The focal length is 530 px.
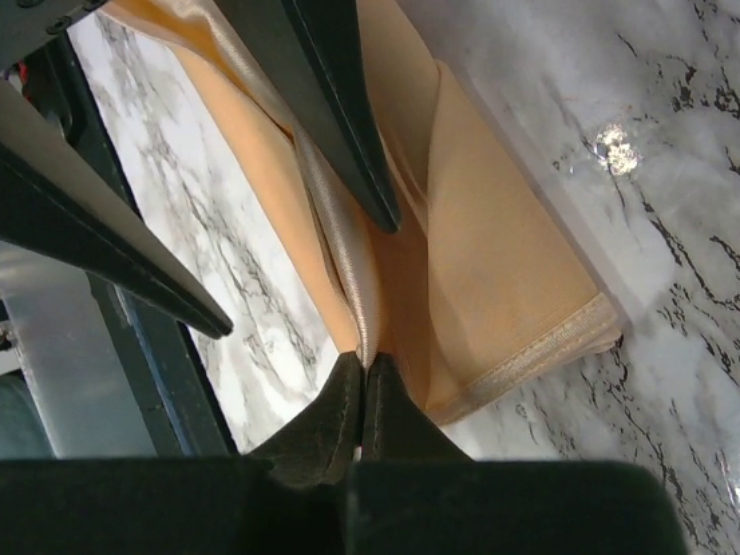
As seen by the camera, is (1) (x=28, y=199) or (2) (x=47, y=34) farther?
(2) (x=47, y=34)

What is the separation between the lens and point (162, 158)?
11.68 inches

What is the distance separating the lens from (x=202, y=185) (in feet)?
0.89

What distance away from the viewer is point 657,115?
0.12 m

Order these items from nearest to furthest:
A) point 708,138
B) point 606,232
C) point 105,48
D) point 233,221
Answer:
point 708,138 < point 606,232 < point 233,221 < point 105,48

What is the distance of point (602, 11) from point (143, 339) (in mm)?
361

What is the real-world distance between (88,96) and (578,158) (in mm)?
335

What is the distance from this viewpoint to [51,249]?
92mm

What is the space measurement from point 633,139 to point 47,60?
387mm

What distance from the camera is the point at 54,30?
0.12m

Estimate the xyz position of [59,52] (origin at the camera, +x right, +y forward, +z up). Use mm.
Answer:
(-207, 362, 150)

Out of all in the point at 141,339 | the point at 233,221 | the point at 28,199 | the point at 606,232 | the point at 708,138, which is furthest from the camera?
the point at 141,339

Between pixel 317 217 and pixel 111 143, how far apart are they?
0.26m

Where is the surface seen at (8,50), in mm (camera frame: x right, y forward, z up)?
(-80, 120, 50)

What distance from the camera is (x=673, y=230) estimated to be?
0.12m

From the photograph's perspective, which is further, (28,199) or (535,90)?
(535,90)

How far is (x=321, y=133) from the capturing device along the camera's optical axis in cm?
11.8

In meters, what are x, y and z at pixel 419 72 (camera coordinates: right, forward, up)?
(0.014, 0.146, 0.057)

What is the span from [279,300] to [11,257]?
0.54m

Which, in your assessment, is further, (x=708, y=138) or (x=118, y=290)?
(x=118, y=290)

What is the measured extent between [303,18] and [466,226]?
67 millimetres

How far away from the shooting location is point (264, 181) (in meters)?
0.19

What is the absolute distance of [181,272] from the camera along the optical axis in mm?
118
